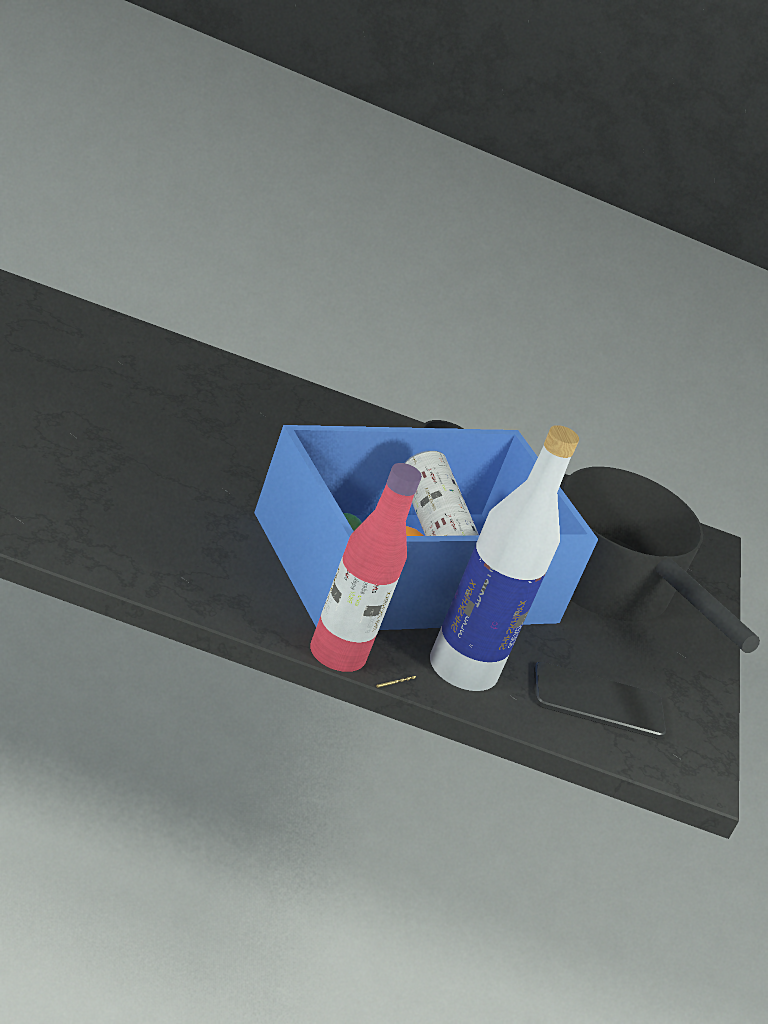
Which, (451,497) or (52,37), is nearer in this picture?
(451,497)

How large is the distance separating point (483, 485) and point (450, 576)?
0.792 ft

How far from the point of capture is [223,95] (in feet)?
16.322

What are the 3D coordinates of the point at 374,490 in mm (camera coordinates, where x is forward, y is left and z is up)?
(2092, 11, 24)

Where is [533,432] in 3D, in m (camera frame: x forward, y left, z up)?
(4.019, -0.324, 0.172)

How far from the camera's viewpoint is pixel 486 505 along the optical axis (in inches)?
85.72

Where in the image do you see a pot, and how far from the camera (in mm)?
(644, 530), 2211 mm

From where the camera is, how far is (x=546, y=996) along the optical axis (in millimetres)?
2699

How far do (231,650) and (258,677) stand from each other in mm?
1213

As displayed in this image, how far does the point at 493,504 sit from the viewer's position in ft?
7.099

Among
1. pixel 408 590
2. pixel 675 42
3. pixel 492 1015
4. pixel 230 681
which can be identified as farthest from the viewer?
pixel 675 42

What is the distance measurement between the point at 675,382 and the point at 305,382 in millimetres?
2256

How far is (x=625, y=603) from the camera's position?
2088mm

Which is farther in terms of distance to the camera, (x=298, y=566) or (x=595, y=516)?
(x=595, y=516)

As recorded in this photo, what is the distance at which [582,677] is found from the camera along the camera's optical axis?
1.978 meters

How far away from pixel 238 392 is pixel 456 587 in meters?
0.446

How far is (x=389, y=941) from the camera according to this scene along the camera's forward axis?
269.2 cm

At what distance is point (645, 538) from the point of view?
2.213 meters
